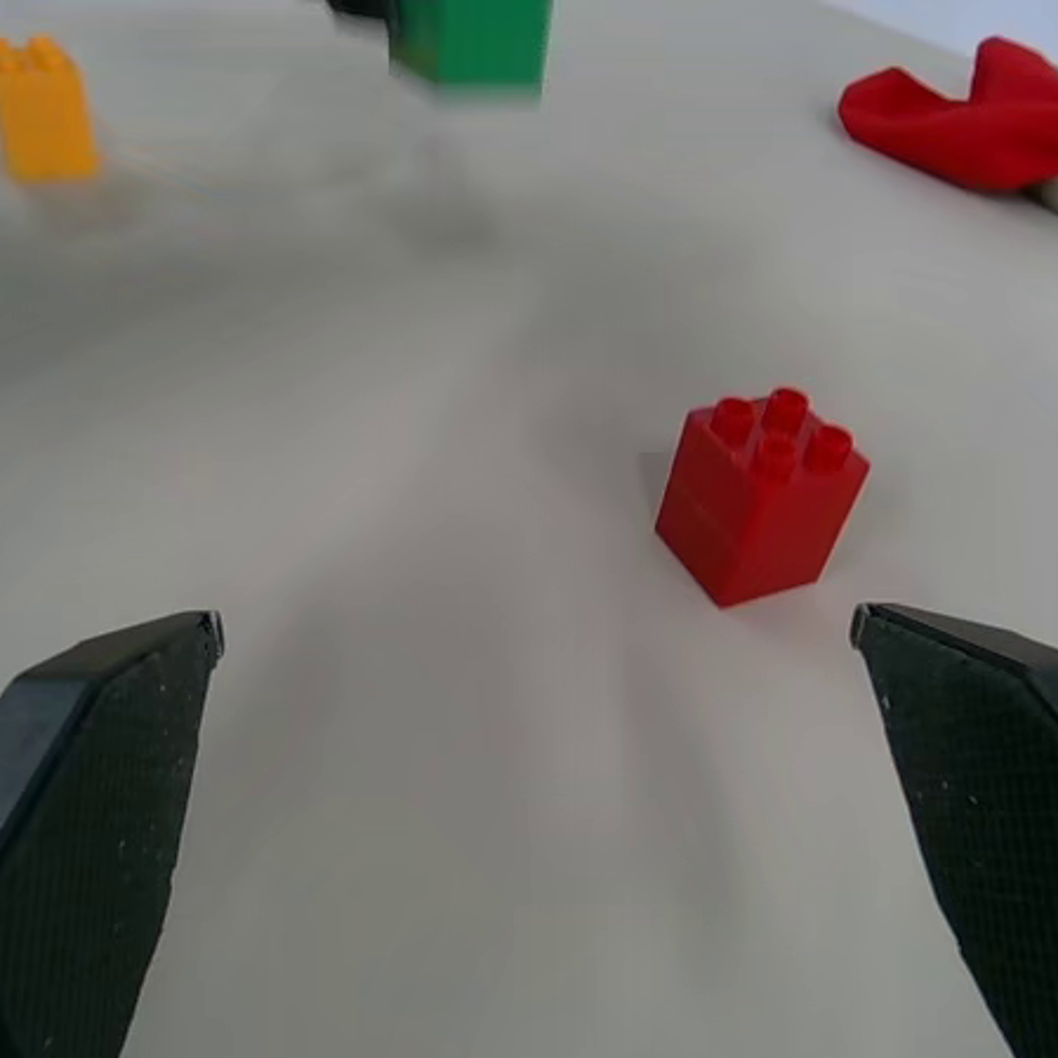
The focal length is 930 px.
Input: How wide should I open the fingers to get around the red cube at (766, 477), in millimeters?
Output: 41
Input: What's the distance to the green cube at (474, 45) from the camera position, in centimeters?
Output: 24.0
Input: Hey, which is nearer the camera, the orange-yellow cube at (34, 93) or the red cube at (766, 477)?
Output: red cube
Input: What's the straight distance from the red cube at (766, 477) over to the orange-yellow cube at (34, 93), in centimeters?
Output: 28.0
